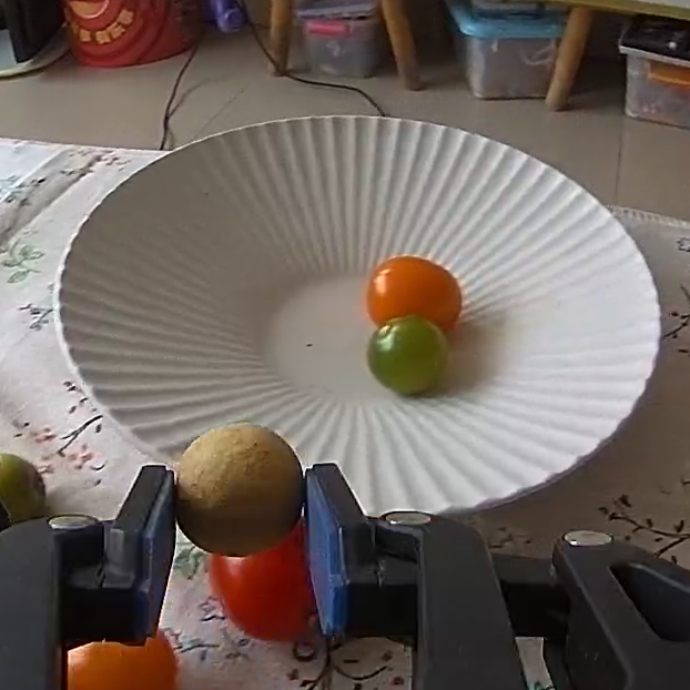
Q: in the frame, does the orange tomato at 407,283 sit left or right of the white ribbed plate at 216,277?
(a) left
(b) right
A: (b) right
Q: left or right: which way does the green fruit at 407,353 go to reach the white ribbed plate at 216,277?
(a) left
(b) right
A: (a) left
Q: I need to know whether the green fruit at 407,353 is narrow enough for fingers that open to 2 inches. Is it?
(a) Yes
(b) No
A: (a) Yes
